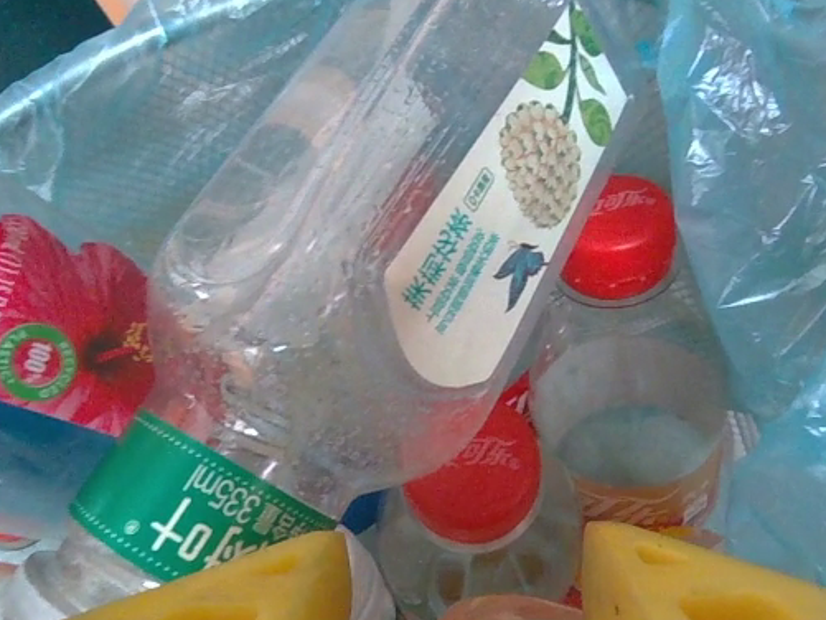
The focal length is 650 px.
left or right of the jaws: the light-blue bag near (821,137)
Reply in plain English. Aligning the TCP with the light-blue bag near (821,137) requires a shift to the right.
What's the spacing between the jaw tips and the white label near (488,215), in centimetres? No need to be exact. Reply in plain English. The Euclidean distance from the gripper fingertips to the white label near (488,215) is 6 centimetres.
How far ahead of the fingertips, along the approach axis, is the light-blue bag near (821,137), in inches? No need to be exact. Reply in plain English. Along where the gripper points, the separation between its tips and the light-blue bag near (821,137) is 2 inches.
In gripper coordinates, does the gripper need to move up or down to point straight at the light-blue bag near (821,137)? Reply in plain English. To aim directly at the light-blue bag near (821,137), the end effector must shift, in its own frame, up.
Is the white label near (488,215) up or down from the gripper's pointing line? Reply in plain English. To aim directly at the white label near (488,215), the end effector must shift, in its own frame, up.
